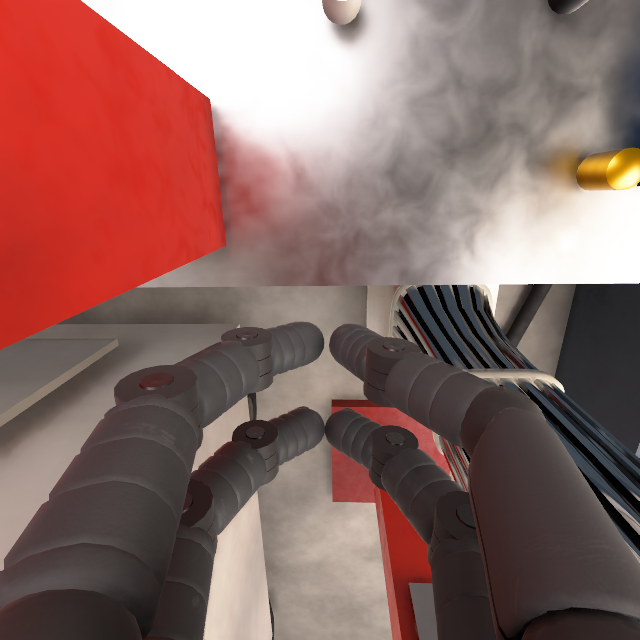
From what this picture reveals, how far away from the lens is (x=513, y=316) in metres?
1.438

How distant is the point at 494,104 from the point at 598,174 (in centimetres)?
14.6

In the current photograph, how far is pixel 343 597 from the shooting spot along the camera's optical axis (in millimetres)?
2074

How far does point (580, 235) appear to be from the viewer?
1.531 feet

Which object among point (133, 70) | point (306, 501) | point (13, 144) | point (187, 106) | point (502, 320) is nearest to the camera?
point (13, 144)

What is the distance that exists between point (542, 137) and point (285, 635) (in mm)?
2919

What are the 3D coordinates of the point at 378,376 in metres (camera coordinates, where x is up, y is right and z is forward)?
(-0.016, 0.017, 0.100)

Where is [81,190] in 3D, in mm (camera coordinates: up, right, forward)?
(80, -147, 213)

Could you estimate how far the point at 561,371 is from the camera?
1.475m

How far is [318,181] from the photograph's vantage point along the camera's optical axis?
1.504 ft

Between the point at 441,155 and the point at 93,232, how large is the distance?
40.2cm

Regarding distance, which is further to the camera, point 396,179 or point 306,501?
point 306,501

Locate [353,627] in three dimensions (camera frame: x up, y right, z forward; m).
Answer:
(-1.921, 0.209, 2.165)

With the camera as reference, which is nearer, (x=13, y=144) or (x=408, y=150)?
(x=13, y=144)

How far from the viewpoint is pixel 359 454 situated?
0.124 metres

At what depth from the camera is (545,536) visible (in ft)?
0.149

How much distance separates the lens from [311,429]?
13.0 cm

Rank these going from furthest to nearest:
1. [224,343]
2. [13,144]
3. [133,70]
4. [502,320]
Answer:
1. [502,320]
2. [133,70]
3. [13,144]
4. [224,343]

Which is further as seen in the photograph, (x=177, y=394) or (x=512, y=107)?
(x=512, y=107)

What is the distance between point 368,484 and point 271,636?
97.7 centimetres

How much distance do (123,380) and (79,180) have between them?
0.194 m

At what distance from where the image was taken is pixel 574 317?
54.84 inches
